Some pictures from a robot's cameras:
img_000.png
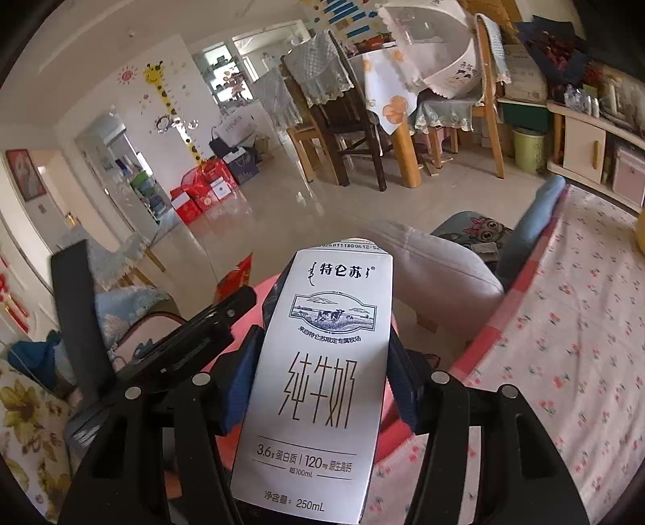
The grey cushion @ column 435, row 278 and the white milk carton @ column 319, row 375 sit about 25 centimeters from each other.
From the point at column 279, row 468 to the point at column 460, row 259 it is 27 centimeters.
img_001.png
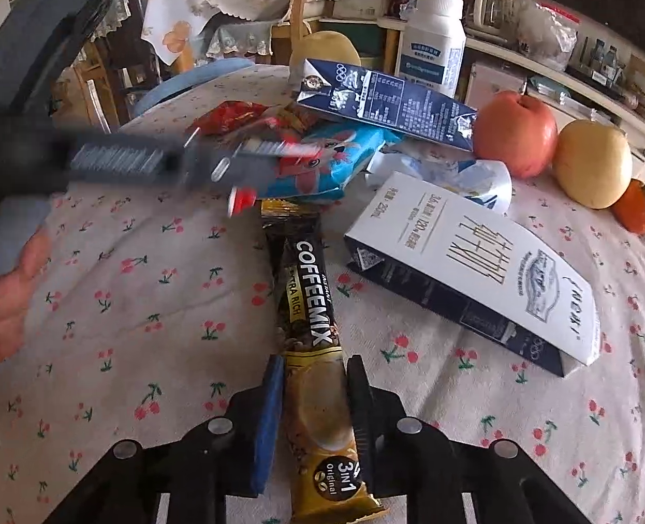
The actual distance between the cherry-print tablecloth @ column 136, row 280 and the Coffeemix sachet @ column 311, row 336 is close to 11 centimeters.
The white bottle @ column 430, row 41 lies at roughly 21 centimeters from the camera.
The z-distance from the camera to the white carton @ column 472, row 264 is 13 centimeters.
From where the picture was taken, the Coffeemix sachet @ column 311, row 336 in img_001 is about 12 centimeters away.
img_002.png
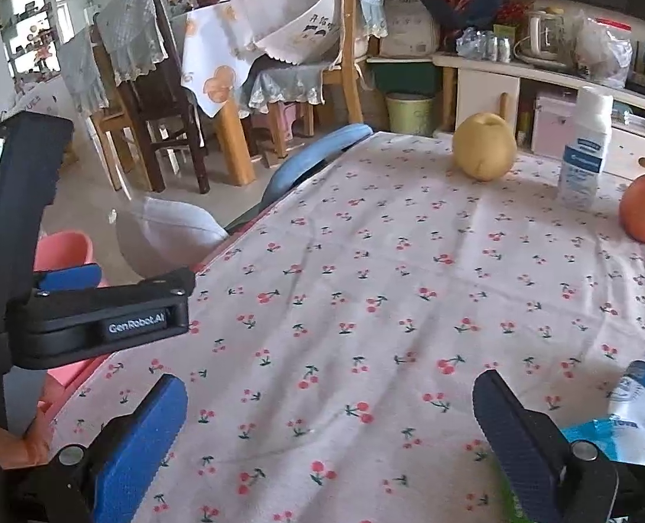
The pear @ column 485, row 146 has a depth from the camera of 36 centimeters.
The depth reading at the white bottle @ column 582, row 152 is 29 centimeters.
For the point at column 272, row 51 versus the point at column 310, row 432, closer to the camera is the point at column 310, row 432.
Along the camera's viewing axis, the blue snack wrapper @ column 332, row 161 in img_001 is 18 centimeters out.
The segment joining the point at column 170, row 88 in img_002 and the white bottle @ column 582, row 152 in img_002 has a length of 135 centimeters.
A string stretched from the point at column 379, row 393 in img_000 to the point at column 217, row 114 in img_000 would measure 334 centimeters.
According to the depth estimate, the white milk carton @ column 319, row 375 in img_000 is 9 centimeters from the camera.
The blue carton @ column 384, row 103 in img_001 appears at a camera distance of 18 centimeters.
